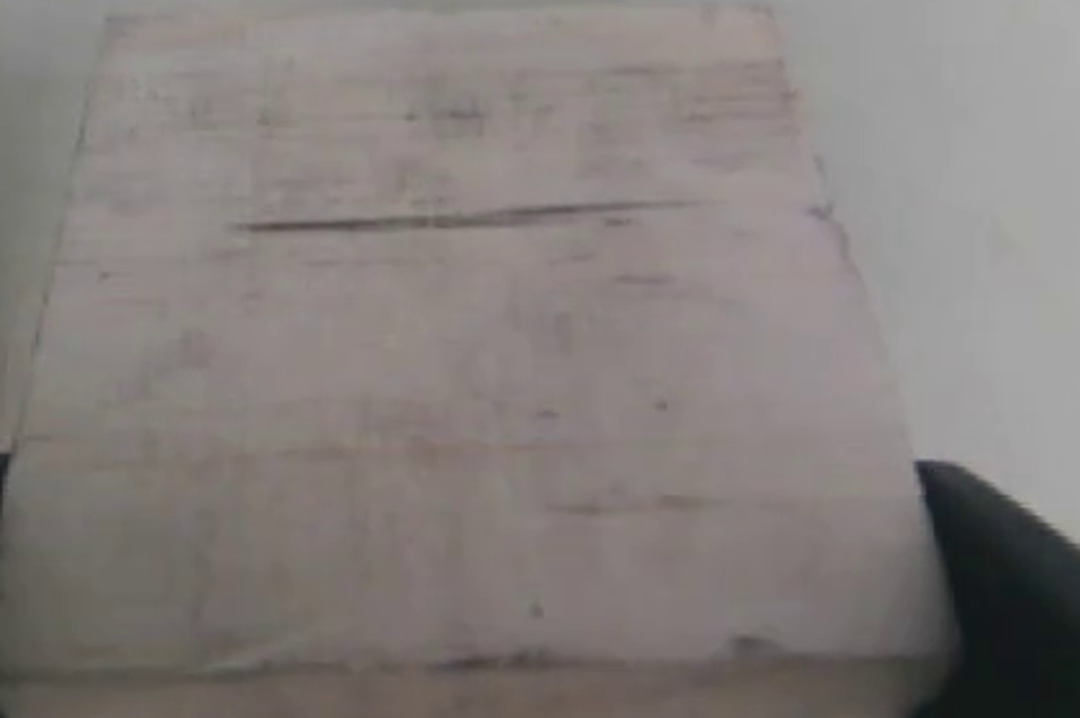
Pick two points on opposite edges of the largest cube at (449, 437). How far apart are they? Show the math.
True size ≈ 7.5 cm
Edges: (17, 441), (904, 433)
Size in the image = √((904 - 17)² + (441 - 433)²) = 887 px
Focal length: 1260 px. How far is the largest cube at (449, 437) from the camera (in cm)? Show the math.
Distance = focal length × true size / size in the image = 1260 × 7.5 / 887 = 10.7 cm
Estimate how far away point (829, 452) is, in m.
0.106
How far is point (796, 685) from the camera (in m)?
0.099
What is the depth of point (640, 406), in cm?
10.9
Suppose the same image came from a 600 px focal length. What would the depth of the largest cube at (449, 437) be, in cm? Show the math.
Distance = focal length × true size / size in the image = 600 × 7.5 / 887 = 5.1 cm
